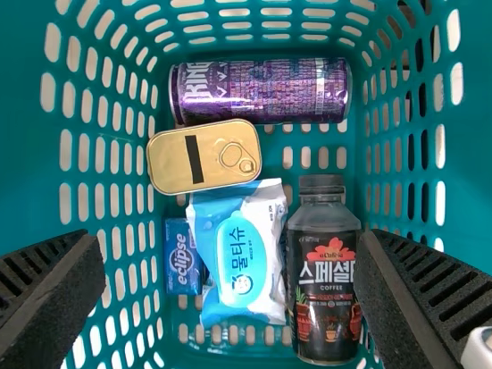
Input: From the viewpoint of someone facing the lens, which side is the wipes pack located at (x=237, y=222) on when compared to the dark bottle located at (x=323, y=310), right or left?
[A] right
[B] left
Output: A
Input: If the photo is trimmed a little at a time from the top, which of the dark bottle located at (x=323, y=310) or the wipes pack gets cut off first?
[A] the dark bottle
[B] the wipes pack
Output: B
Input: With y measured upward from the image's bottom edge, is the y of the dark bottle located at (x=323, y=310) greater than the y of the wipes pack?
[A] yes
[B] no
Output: B
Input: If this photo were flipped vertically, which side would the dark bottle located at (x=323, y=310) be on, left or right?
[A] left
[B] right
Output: B
